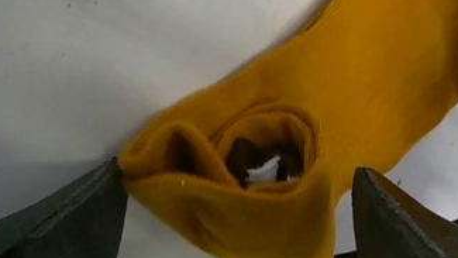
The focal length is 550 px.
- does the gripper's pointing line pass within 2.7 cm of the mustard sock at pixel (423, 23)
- No.
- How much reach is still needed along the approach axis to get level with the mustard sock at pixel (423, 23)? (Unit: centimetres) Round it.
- About 8 cm.
